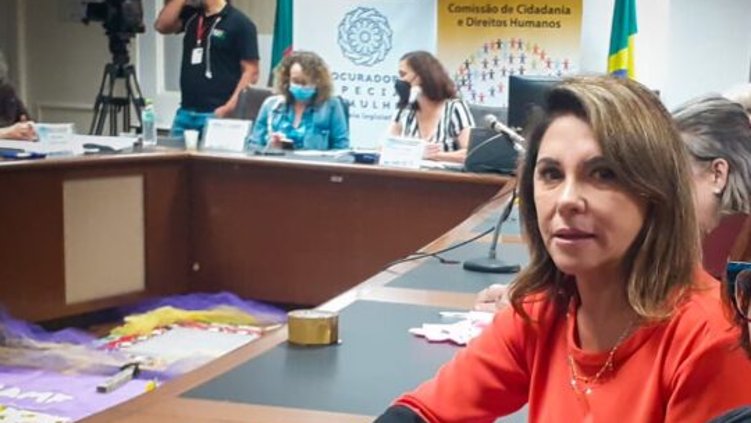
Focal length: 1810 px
(1) I want to know how far the microphone on stand located at 491,258 is from the camera. A rough figure will do.
Solution: approx. 3.4 metres
(2) Next: depth of the point at 22,305 minus depth of the point at 683,272. A rough figure will do.
Solution: approx. 2.4 metres
(3) please estimate depth for the point at 676,252
A rough figure will do.
Solution: approx. 2.1 metres
(4) Measure how far the point at 683,272 and the microphone on stand located at 491,258 are from each other. A rough figure will do.
Solution: approx. 1.4 metres
(5) From the camera, how far is the point at 636,118? A rough figure will do.
Solution: approx. 2.0 metres
